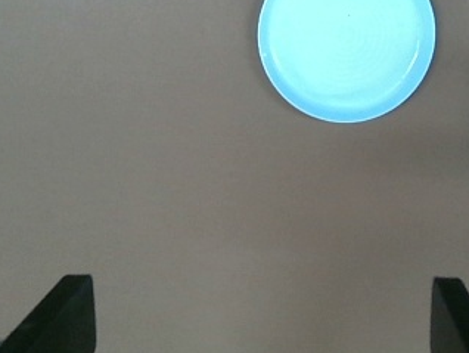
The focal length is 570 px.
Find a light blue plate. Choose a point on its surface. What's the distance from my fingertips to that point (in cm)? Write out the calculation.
Where the fingertips would meet: at (262, 309), depth ≈ 16.4 cm
Light blue plate: at (347, 16), depth ≈ 61.1 cm
Ahead = object depth − fingertip depth = 61.1 − 16.4 = 44.7 cm
Right of the fingertips ≈ 6.3 cm
Down from the fingertips ≈ -14.4 cm
Straight-line distance = √(ahead² + right² + down²) = √(44.7² + 6.3² + (-14.4)²) = 47.4 cm
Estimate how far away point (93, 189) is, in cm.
65.3
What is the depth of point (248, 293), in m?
0.672
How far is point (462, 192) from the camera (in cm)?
64.7
